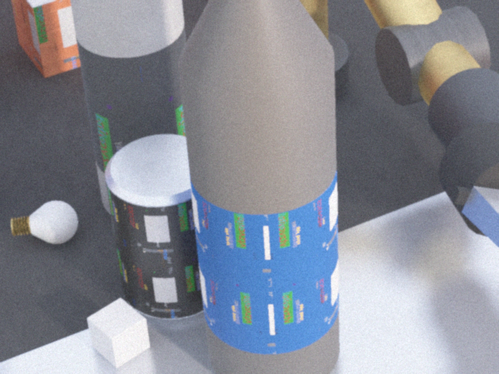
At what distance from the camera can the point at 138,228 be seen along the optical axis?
0.90 m

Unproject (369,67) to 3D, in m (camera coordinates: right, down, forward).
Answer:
(0.102, -0.102, 1.174)

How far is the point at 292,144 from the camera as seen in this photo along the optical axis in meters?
0.77

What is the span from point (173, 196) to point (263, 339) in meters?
0.11

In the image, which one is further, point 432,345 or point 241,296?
point 432,345

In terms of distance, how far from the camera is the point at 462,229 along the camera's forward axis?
100.6cm

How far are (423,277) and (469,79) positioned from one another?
143mm

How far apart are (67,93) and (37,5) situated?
7.8 centimetres

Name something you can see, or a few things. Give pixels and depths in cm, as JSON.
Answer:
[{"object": "block", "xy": [118, 332], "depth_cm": 90.5}, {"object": "bulb", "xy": [48, 223], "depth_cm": 99.9}]

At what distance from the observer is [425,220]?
1.02 meters

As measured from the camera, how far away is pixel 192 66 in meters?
0.76

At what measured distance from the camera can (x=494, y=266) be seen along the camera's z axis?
974mm

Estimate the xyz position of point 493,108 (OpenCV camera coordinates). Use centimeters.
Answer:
(15.9, -5.1, 90.4)

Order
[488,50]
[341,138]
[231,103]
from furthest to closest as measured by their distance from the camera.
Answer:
[341,138]
[488,50]
[231,103]

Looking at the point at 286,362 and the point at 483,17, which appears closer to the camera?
the point at 286,362

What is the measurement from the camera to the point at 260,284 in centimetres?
82.7

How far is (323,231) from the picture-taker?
2.699ft

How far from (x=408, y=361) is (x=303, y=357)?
79 millimetres
